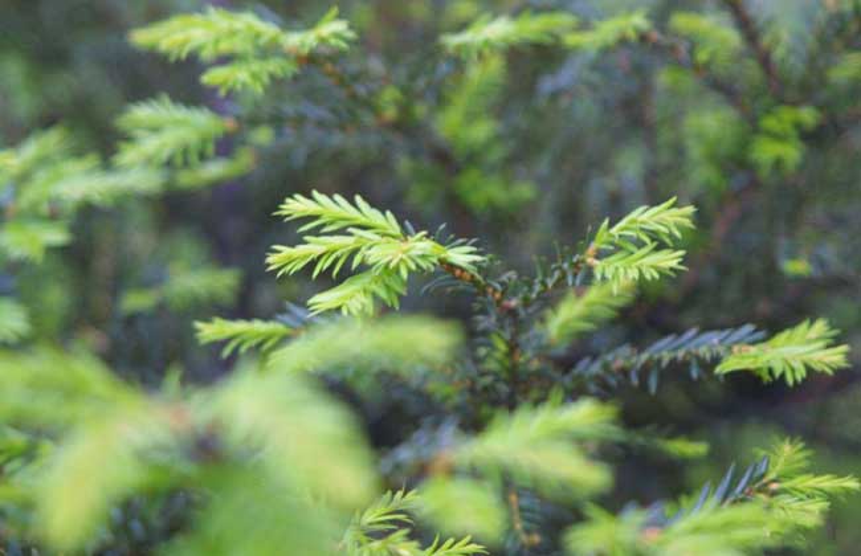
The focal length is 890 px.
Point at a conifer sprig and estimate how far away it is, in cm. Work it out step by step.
Location: (241, 46)
Edges: (130, 39), (347, 46)
Size in the image = √((347 - 130)² + (46 - 39)²) = 217 px
Physical size ≈ 8.5 cm
Distance from the camera = focal length · physical size / size in the image = 890 · 8.5 / 217 = 34.9 cm
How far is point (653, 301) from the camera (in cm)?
42.3
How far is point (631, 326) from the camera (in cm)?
42.1
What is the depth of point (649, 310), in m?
0.427
